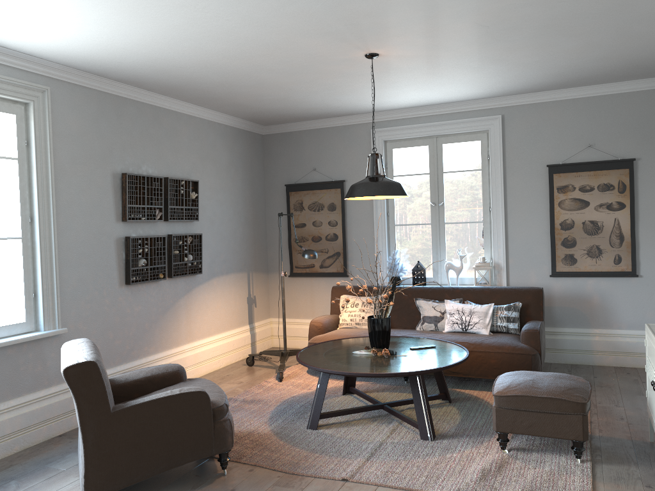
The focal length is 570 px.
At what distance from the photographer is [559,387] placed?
3.42m

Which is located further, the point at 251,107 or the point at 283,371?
the point at 251,107

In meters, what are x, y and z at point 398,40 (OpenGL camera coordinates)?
(0.49, 1.41, -3.96)

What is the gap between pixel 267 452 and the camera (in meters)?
3.67

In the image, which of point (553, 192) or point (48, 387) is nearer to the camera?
point (48, 387)

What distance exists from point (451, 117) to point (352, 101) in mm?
1124

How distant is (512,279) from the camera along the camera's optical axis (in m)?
5.93

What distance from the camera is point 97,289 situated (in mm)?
4591

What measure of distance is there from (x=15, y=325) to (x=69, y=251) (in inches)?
26.4

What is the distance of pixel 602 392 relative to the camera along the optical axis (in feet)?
15.4

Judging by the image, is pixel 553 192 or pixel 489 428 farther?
pixel 553 192

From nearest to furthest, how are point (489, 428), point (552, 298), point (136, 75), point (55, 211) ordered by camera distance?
point (489, 428)
point (55, 211)
point (136, 75)
point (552, 298)

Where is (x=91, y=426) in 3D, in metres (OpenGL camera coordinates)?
(-1.25, -0.98, -2.99)

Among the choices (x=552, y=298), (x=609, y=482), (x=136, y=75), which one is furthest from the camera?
(x=552, y=298)

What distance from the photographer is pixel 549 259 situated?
228 inches

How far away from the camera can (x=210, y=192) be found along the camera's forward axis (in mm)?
6042

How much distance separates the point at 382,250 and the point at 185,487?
3.78 metres

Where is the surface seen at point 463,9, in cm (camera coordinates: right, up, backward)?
(82, 141, -344)

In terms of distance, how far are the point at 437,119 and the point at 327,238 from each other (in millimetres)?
1856

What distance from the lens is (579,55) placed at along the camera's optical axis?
4.47 m

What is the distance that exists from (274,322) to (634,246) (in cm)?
407

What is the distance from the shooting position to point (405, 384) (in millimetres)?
5122

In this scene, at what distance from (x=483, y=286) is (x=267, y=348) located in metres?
2.73
